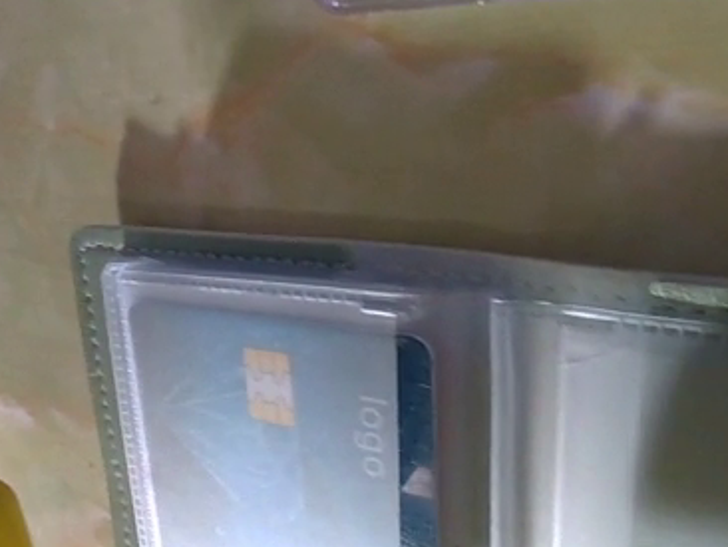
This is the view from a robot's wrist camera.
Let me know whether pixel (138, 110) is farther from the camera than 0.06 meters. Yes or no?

yes

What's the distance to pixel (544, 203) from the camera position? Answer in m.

Looks like 0.095 meters.

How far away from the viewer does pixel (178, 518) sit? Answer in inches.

Approximately 5.1 inches.

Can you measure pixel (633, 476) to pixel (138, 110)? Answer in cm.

They're about 9.7 centimeters apart.

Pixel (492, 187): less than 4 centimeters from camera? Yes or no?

no

